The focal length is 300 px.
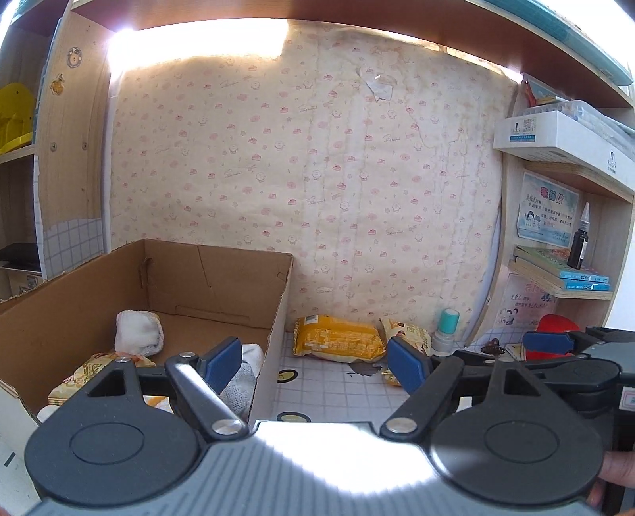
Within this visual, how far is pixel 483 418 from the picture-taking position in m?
0.052

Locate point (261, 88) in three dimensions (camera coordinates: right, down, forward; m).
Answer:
(-0.065, -0.226, 0.318)

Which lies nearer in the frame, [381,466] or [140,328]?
[381,466]

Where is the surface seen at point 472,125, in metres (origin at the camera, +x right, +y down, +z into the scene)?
(0.214, -0.193, 0.323)

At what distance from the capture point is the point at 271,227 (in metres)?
0.373

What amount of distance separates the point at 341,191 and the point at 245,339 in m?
0.230

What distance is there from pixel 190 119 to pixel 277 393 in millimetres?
353

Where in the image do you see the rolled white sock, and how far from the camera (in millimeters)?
(139, 332), 286 millimeters

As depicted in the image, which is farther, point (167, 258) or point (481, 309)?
point (481, 309)

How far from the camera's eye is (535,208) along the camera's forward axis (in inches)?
13.39

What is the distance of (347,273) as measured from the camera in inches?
15.51

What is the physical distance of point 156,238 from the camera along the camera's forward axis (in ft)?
1.236

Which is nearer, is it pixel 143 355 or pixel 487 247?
pixel 143 355

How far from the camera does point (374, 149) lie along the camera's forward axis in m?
0.339

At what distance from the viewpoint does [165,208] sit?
361 mm

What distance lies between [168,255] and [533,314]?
0.585m

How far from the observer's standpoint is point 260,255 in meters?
0.380

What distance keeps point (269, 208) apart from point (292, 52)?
20.6 centimetres
